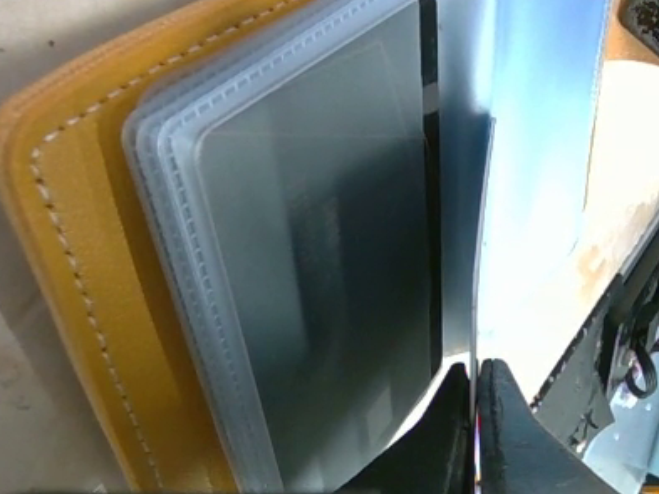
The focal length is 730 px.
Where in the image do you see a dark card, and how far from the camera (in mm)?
(327, 216), 107 mm

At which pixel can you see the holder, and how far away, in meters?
(67, 268), 0.081 meters

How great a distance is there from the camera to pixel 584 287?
0.300 metres

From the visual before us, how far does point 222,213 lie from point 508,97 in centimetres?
7.7

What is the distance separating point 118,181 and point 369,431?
7.6 centimetres

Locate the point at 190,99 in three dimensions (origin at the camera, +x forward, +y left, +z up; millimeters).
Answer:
(82, 14, 16)

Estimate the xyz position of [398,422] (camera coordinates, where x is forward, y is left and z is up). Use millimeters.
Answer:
(149, -14, -36)

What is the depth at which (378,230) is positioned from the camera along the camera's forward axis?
0.121 meters

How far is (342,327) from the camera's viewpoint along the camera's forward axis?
119mm

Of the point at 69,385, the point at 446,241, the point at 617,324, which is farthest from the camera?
the point at 617,324

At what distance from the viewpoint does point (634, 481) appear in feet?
2.429

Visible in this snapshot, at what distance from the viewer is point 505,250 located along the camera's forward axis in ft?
0.555

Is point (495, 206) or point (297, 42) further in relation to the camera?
point (495, 206)

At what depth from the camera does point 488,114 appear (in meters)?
0.138

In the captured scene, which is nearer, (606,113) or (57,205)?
(57,205)

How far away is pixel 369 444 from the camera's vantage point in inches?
5.50

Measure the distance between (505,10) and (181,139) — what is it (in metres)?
0.074

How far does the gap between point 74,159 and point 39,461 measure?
0.040m

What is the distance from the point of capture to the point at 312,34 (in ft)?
0.311
